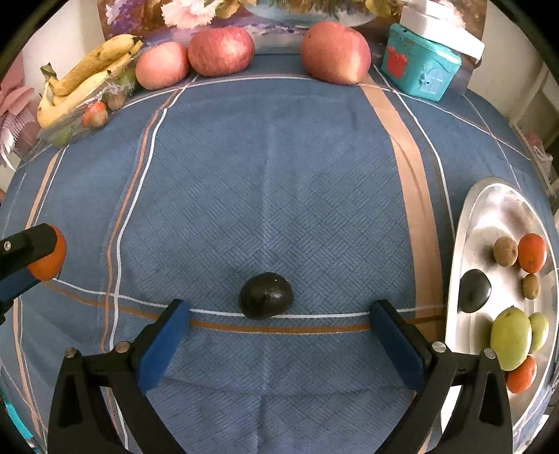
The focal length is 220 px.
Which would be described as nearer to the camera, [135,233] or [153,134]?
[135,233]

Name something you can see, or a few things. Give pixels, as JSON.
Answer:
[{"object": "dark avocado", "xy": [474, 291]}, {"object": "teal toy house", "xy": [419, 63]}, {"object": "silver oval tray", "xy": [489, 210]}]

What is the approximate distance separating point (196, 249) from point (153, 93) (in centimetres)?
21.9

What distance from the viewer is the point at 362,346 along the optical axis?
3.73 inches

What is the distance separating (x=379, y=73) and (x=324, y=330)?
298 mm

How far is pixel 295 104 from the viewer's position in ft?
0.494

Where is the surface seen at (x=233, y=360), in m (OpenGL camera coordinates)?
(-0.023, -0.061, -0.094)

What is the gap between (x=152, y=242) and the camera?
4.56 inches

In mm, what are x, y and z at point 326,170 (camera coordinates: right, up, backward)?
(30, 44, -128)

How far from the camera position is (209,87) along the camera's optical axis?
16.9 cm

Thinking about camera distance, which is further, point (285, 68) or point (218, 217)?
point (285, 68)

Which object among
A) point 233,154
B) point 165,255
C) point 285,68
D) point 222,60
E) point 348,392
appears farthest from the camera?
point 285,68

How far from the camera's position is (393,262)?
109mm

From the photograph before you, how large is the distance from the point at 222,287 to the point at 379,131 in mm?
155

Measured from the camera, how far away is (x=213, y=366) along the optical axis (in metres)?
0.093

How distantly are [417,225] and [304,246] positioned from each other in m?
0.074

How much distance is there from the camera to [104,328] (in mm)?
96

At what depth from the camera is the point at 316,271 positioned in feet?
0.357
